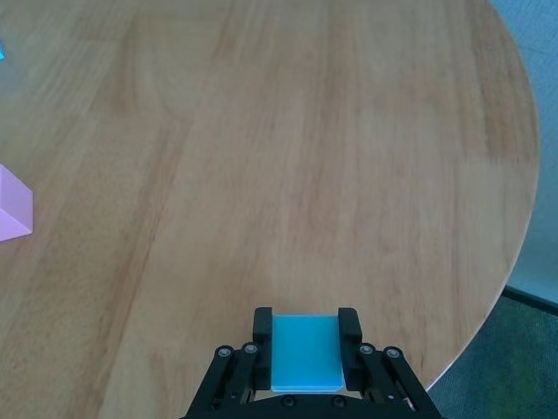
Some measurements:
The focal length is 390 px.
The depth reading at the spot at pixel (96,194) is twenty-four centimetres.
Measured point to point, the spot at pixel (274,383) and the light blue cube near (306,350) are two centimetres apart.
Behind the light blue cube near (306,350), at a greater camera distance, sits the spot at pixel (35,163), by ten centimetres.
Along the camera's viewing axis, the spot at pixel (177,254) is twenty-two centimetres out.
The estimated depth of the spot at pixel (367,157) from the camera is twenty-five centimetres.
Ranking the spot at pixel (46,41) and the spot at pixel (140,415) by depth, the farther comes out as the spot at pixel (46,41).
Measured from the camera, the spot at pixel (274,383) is fifteen centimetres away.
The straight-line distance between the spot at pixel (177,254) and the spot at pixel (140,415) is eight centimetres.
